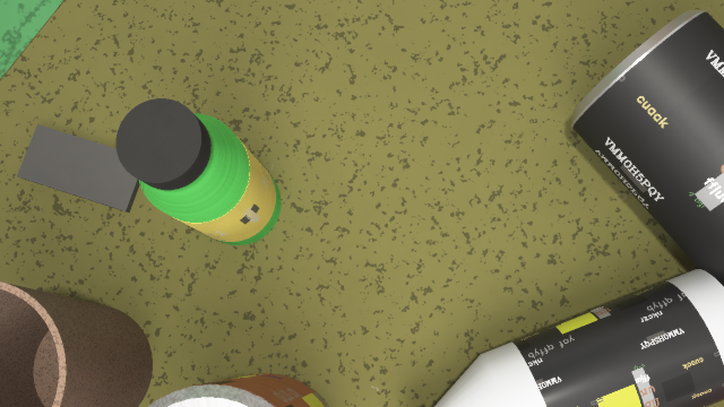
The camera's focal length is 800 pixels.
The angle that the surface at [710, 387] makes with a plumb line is 49 deg.
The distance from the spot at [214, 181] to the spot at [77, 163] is 13.9 cm.
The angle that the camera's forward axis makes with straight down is 11 deg.
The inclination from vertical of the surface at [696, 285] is 36 deg.
